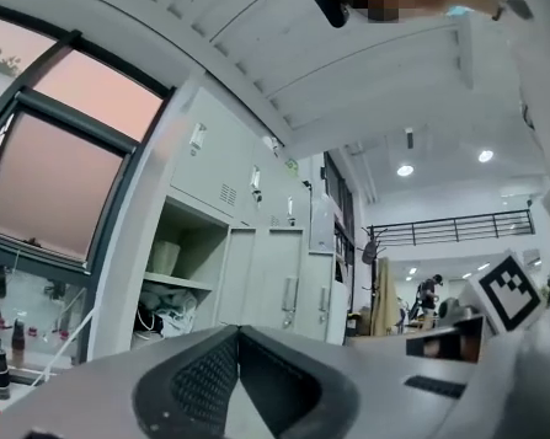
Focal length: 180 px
Q1. how much further is the spot at pixel (362, 176) than the small pale cup at (164, 257) from the cam
a. 1710 cm
b. 960 cm
c. 303 cm
d. 539 cm
A1. d

Q2. camera to the spot at pixel (161, 226) distance pls
a. 76 cm
b. 154 cm
A2. a

Q3. Is it more than 160 cm from the camera to the spot at pixel (249, 129)?
a. Yes
b. No
A3. b

Q4. What distance separates the spot at pixel (102, 135) from the camera?
a. 75 cm
b. 38 cm
A4. a

Q5. Compared with the spot at pixel (278, 401), is the spot at pixel (367, 144) closer to the camera?
a. Yes
b. No
A5. b

